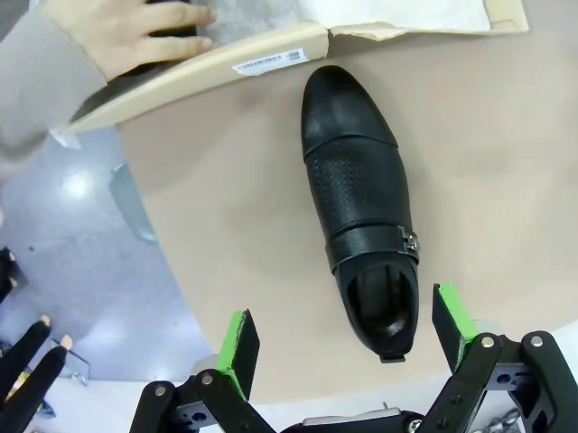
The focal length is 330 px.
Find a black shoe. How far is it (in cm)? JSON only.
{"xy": [358, 182], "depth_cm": 26.6}
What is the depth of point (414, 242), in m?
0.266
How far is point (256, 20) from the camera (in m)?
0.257
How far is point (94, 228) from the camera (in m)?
1.408
